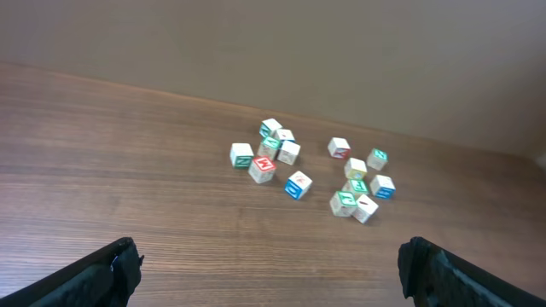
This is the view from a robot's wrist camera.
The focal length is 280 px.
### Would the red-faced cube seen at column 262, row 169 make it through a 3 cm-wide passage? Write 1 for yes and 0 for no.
0

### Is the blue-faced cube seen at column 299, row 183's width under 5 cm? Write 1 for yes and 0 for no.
1

